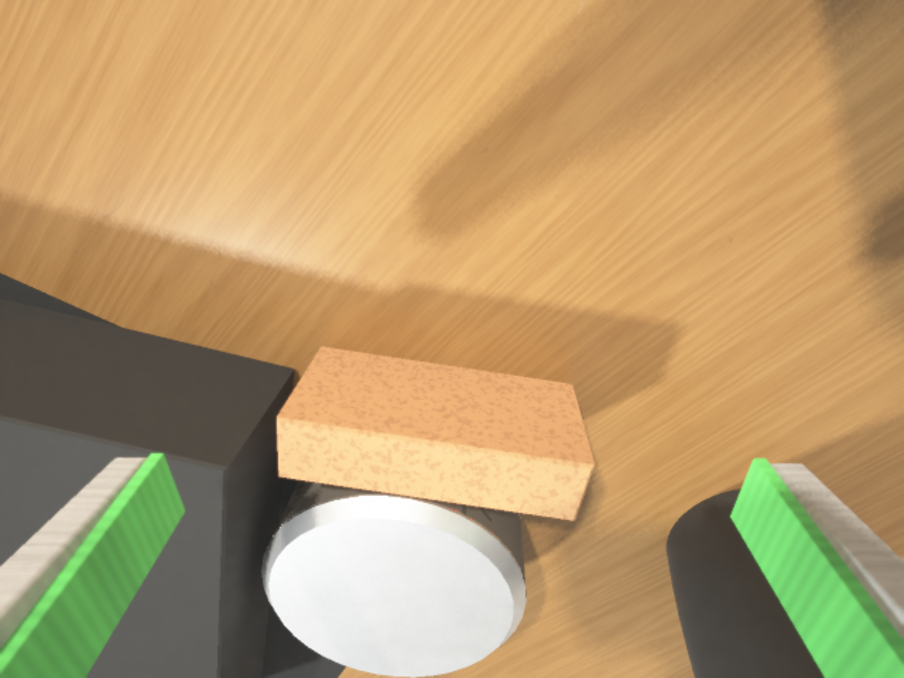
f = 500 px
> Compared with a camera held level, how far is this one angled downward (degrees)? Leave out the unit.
62
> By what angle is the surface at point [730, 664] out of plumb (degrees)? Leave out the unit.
2
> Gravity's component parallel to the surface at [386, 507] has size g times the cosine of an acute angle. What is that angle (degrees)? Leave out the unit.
45
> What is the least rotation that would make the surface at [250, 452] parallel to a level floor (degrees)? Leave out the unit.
90
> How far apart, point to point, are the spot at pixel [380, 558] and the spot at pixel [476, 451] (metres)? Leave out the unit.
0.052
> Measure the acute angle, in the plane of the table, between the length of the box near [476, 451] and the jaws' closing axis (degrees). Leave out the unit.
8
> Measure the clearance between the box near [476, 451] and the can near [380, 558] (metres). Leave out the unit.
0.007
